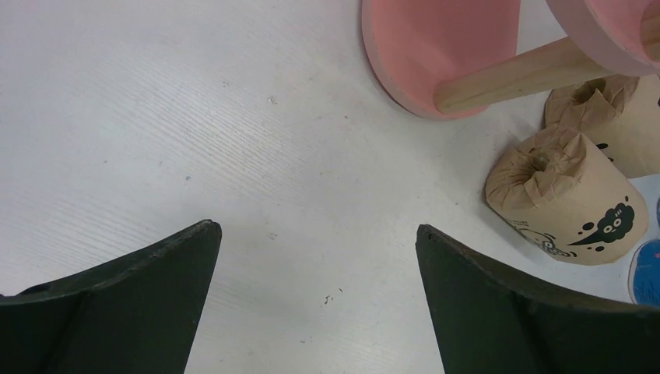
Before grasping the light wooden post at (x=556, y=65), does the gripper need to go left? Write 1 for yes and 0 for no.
0
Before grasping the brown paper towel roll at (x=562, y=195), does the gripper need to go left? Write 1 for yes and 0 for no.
0
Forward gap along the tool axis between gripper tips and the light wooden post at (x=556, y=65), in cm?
11.6 cm in the pointing direction.
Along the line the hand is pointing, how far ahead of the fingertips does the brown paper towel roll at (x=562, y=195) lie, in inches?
Roughly 4.2 in.
